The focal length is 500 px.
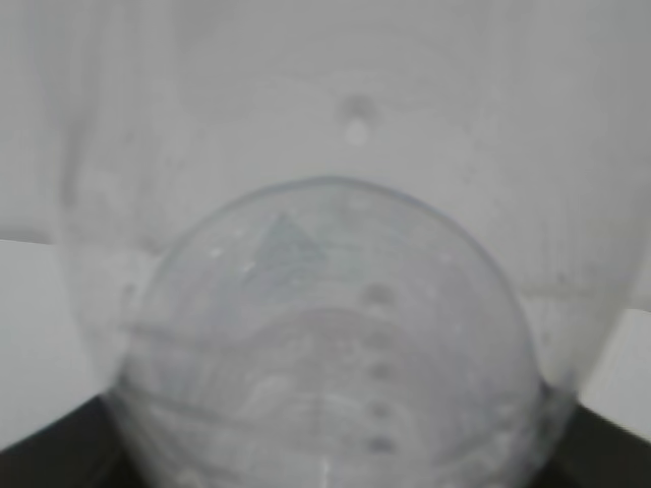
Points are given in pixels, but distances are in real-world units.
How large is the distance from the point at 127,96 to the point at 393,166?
0.239 meters

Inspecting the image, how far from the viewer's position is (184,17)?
15.59 inches

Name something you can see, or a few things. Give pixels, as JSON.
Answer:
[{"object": "clear bottle", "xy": [326, 305]}]

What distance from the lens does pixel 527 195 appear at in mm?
431

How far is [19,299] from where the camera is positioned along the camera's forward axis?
17.31 inches

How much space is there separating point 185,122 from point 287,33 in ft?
0.399

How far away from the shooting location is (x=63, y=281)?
18.28 inches

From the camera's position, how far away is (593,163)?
410 mm

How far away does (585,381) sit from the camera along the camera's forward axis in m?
0.379

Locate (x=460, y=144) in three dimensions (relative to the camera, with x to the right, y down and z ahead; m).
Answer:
(0.110, -0.067, 0.417)

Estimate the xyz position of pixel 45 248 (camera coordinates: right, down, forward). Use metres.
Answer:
(-0.287, 0.023, 0.511)

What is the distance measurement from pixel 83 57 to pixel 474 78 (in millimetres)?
322

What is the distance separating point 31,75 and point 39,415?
0.940ft

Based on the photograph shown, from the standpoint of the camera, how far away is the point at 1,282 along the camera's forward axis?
0.460 metres

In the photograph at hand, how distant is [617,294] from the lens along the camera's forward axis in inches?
18.26
